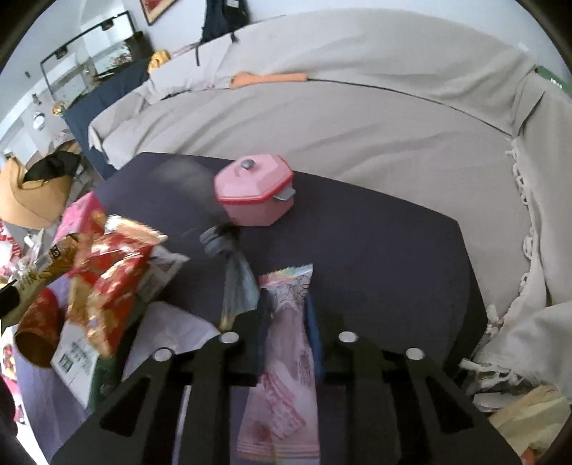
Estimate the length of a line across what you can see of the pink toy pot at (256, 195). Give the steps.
Actual size ~ 6.4 cm
Opposite edges: (225, 211), (290, 167)
Apparent size = sqrt((290 - 225)**2 + (211 - 167)**2) = 78 px
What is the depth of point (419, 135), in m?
0.288
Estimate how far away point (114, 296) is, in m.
0.097
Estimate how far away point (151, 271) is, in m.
0.129
